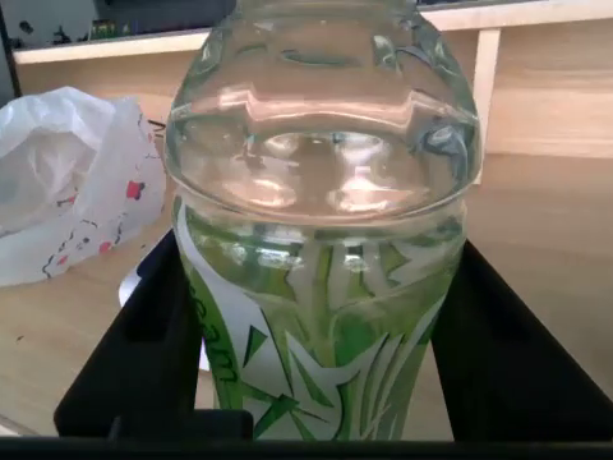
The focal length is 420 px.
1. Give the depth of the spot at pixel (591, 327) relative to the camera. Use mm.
302 mm
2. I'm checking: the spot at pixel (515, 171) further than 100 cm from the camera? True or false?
false
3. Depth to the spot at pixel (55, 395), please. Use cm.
28.4 cm
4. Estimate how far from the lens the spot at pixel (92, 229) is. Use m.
0.403 m
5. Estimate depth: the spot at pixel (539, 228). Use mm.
411 mm
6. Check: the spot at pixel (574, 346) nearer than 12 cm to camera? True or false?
false
